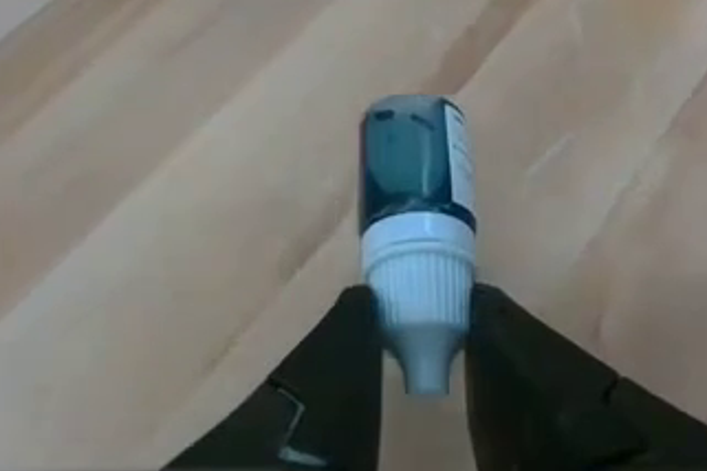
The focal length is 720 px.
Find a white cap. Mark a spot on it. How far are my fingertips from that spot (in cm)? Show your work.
Where the fingertips would meet: pixel (436, 326), depth ~ 10.9 cm
White cap: pixel (417, 245), depth ~ 10.1 cm
Ahead = object depth - fingertip depth = 10.1 - 10.9 = -0.8 cm
Right of the fingertips ~ -0.3 cm
Down from the fingertips ~ -1.3 cm
Distance = sqrt(ahead**2 + right**2 + down**2) = sqrt((-0.8)**2 + (-0.3)**2 + (-1.3)**2) = 1.6 cm
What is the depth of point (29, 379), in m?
0.140
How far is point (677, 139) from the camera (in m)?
0.148
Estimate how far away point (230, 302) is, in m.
0.143
